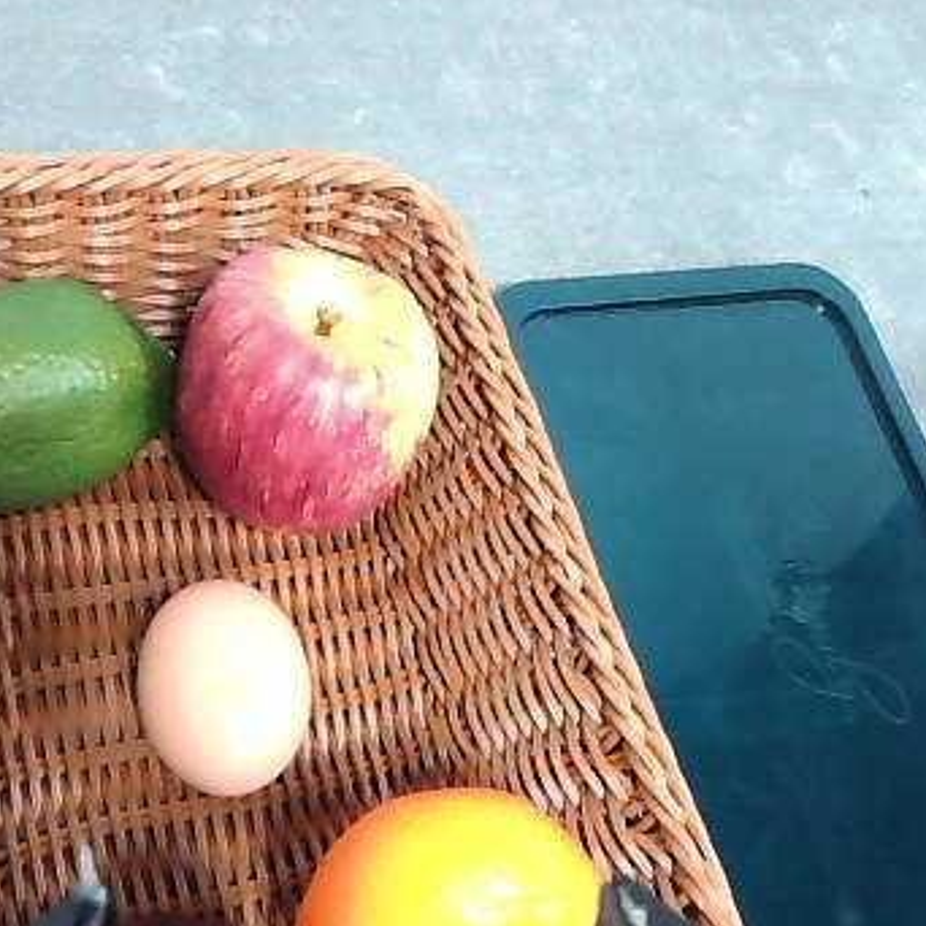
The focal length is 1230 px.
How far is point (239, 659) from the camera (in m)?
0.307
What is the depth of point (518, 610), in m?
0.341
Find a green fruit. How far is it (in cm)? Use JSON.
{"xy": [4, 396], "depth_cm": 30.4}
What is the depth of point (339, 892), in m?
0.284
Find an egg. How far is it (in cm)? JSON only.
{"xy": [220, 680], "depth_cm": 30.4}
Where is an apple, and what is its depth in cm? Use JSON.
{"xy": [307, 375], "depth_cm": 31.1}
